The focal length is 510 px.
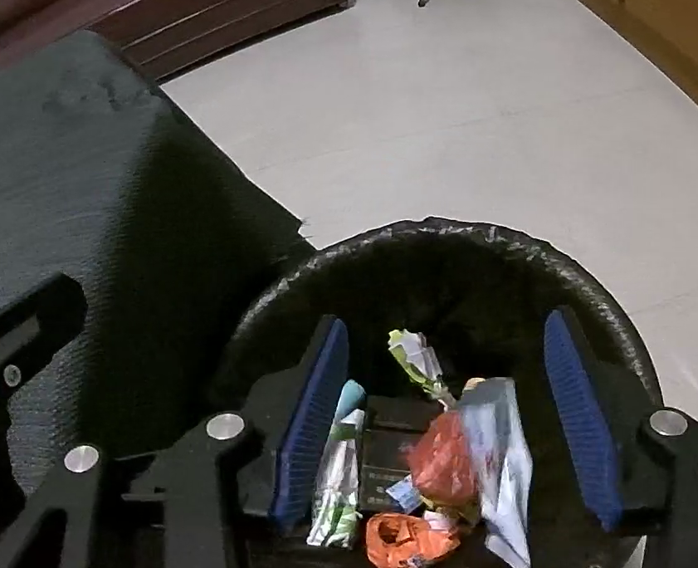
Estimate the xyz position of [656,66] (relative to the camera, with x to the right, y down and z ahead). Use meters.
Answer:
(0.794, -0.556, 1.064)

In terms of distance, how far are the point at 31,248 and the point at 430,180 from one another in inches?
35.64

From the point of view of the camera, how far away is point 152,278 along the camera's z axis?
0.223 meters

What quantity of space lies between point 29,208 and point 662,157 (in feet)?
3.545

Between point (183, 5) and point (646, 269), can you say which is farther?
point (183, 5)

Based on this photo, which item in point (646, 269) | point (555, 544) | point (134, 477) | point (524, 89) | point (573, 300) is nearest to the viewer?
point (134, 477)

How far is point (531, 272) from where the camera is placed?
0.262 meters

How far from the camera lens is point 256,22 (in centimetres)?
153.1

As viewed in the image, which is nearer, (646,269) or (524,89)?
(646,269)

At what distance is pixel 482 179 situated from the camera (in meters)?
0.993

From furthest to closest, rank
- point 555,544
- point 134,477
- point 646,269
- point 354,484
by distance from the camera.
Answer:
point 646,269, point 354,484, point 555,544, point 134,477

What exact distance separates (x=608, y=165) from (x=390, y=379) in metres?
0.814

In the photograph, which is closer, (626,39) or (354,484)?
(354,484)

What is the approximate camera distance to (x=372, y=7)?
158.6 cm

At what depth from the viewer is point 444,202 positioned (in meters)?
0.985

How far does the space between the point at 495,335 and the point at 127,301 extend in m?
0.223

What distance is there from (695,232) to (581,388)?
904 millimetres

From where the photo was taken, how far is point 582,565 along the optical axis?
0.581ft

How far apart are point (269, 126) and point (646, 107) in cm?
94.7

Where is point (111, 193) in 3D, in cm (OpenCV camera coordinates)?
(-11.1, -3.7, 21.5)

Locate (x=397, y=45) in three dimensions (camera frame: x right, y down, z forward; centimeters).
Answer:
(12.7, -70.3, 139.3)

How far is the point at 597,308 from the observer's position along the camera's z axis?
23.0 cm

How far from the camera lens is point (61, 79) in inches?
15.82
